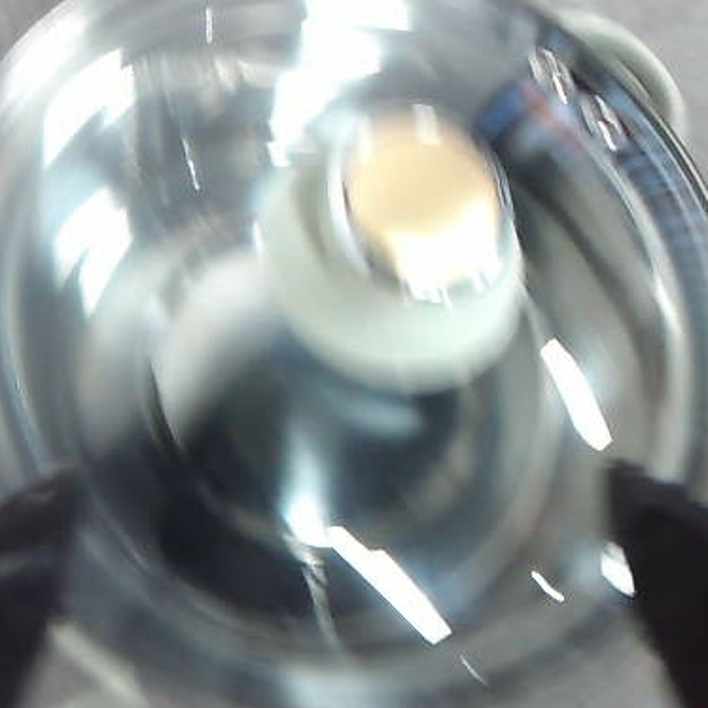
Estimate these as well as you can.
* **claw tip to the lid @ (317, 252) distance:** 3.5 inches.
